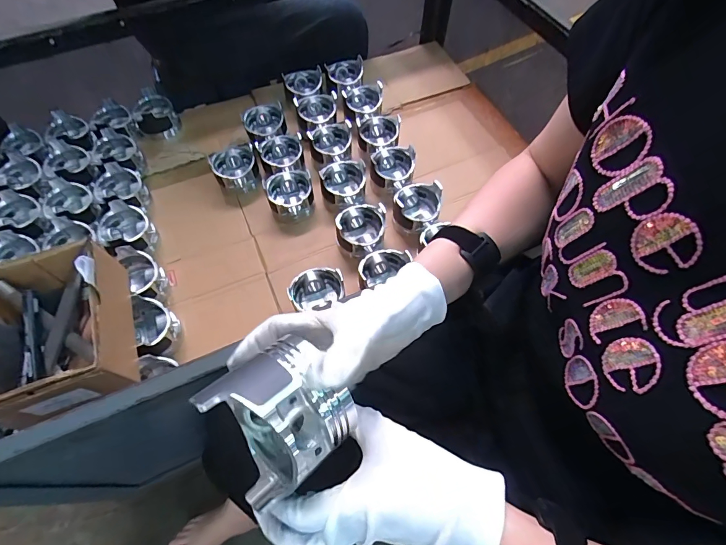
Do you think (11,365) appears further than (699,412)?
Yes

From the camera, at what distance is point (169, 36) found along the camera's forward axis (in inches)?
29.43

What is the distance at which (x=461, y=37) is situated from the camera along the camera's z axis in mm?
1005

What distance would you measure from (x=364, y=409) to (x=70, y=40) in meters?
0.86

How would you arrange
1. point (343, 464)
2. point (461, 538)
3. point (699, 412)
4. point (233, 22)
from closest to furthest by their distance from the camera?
point (699, 412) → point (461, 538) → point (343, 464) → point (233, 22)

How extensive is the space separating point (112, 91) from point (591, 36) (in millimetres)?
953

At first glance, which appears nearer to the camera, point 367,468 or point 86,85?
point 367,468

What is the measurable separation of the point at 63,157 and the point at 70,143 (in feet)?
0.11

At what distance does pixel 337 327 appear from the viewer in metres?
0.28

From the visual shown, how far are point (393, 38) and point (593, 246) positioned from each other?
0.94 meters

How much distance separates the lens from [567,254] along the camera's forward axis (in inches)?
10.19

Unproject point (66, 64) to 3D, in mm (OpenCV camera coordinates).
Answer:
(-575, -402, 731)

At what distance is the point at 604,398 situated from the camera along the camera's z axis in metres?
0.23

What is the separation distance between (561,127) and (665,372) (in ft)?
0.84

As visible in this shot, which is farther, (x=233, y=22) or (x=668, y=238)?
(x=233, y=22)

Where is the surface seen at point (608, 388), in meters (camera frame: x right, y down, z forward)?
(0.147, 0.070, 0.227)

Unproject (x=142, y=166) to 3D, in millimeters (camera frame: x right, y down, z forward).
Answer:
(-464, -222, 794)

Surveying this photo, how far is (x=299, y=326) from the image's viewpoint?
0.29 meters

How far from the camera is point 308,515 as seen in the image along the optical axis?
0.24m

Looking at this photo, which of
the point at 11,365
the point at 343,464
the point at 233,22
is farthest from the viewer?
the point at 233,22

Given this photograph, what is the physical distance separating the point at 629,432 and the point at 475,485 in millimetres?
98

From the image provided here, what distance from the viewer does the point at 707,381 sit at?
7.06 inches

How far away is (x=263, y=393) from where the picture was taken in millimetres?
230
